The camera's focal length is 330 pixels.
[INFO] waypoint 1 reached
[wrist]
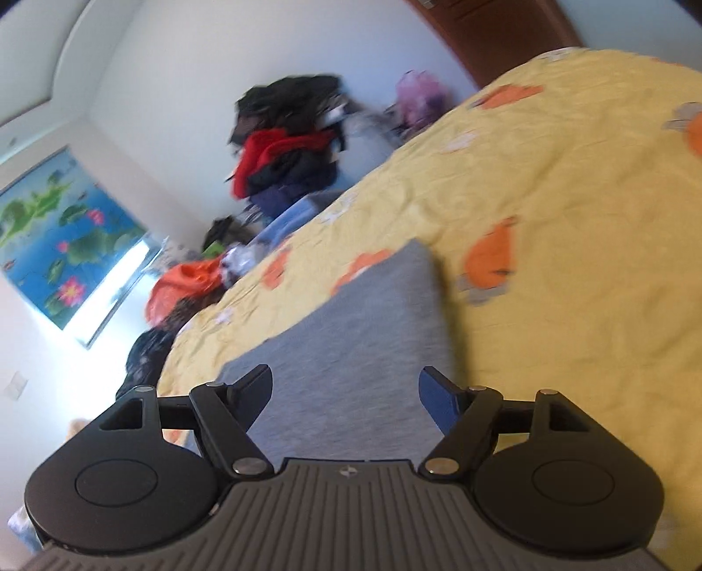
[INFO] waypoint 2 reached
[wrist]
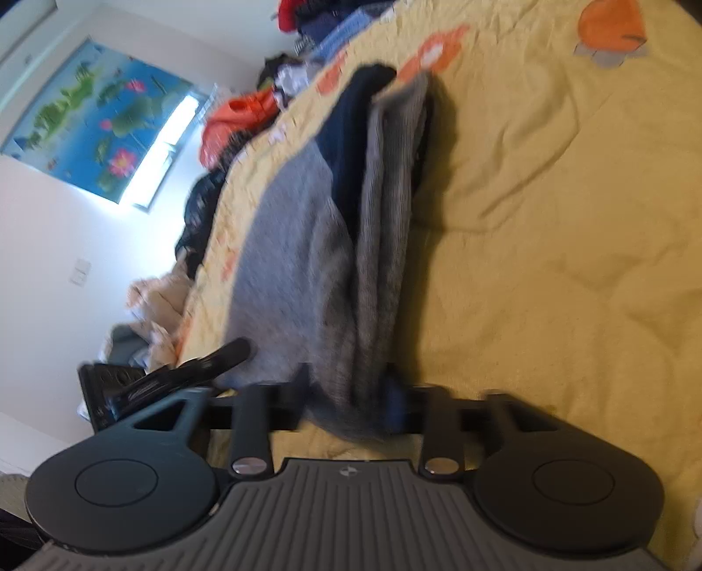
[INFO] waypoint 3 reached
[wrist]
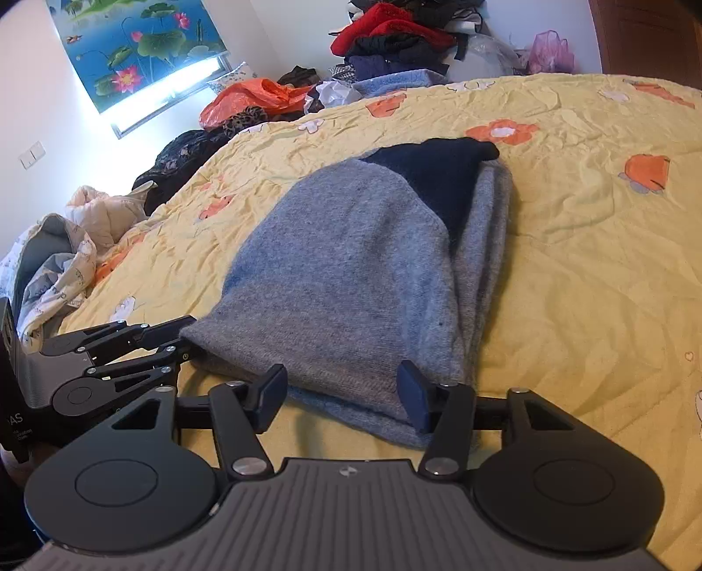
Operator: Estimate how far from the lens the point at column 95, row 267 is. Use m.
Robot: 0.592 m
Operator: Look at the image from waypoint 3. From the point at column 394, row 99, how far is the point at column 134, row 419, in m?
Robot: 0.697 m
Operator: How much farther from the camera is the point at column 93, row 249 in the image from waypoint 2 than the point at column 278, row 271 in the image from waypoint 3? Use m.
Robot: 1.479 m
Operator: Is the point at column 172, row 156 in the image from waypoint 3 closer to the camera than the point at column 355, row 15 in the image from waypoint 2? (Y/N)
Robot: N
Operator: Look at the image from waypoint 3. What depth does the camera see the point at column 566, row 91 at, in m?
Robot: 0.375 m
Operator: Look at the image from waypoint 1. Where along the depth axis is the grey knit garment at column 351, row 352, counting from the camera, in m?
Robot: 0.306 m
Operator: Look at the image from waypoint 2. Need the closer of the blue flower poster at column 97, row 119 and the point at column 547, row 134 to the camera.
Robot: The point at column 547, row 134
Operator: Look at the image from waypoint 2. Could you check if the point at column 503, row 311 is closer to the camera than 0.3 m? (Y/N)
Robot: Y
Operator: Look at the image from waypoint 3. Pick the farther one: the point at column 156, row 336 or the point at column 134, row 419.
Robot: The point at column 156, row 336
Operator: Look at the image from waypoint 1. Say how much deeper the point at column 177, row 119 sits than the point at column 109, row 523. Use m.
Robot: 2.194 m
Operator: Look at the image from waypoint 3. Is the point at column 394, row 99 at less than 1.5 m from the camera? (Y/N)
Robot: Y
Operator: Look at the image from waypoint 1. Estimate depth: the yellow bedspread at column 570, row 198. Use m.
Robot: 0.218 m
